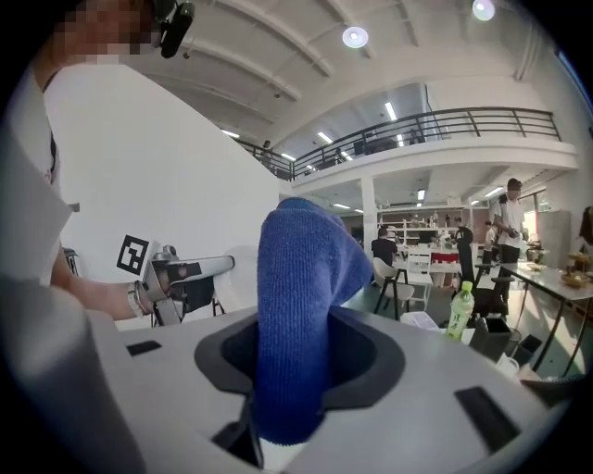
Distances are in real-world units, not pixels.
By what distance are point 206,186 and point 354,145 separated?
402.5 cm

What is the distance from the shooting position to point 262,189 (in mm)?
1998

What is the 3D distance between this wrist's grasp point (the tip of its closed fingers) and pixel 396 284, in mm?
1534

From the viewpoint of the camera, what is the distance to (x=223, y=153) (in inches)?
60.50

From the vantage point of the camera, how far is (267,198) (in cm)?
206.3

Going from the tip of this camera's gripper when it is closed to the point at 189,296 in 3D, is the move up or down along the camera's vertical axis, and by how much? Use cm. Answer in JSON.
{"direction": "down", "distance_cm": 4.7}

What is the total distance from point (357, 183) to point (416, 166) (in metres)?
1.484

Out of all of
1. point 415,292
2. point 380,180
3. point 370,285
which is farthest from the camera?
point 380,180

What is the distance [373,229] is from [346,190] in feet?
7.396

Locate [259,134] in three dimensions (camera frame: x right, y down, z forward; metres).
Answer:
(-1.912, -4.984, 5.776)

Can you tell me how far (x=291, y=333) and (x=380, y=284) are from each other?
166.6 centimetres

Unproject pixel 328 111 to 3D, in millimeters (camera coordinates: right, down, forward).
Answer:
(921, -3963, 3481)

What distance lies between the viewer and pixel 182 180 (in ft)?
3.935

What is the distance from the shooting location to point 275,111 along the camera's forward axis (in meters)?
4.586

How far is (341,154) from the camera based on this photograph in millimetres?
3793

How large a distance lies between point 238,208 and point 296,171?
143.02 inches

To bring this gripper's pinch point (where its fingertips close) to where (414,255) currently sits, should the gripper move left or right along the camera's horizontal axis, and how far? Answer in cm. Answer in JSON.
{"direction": "right", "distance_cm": 182.6}

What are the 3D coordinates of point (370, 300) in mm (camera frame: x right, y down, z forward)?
(1146, 1028, 2006)

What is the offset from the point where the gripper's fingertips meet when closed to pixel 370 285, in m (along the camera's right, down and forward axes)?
(1.461, 0.947, 2.498)

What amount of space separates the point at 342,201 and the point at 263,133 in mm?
4849

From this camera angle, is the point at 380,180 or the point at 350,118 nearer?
the point at 380,180

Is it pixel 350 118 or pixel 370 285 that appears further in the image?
pixel 350 118

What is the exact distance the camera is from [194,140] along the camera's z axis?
4.040 feet

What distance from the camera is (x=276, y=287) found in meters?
0.074

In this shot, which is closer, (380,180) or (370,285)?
(370,285)

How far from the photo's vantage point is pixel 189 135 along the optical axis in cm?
118.2

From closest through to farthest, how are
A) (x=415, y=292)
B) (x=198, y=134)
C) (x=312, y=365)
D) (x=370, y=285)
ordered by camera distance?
1. (x=312, y=365)
2. (x=198, y=134)
3. (x=415, y=292)
4. (x=370, y=285)
